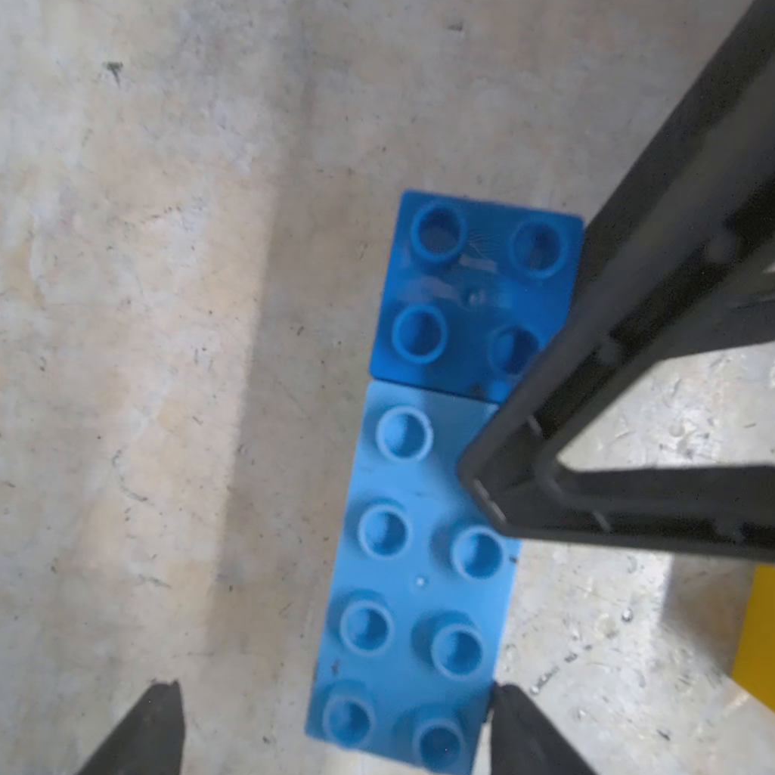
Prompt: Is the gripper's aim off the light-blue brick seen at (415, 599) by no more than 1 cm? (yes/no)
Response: No.

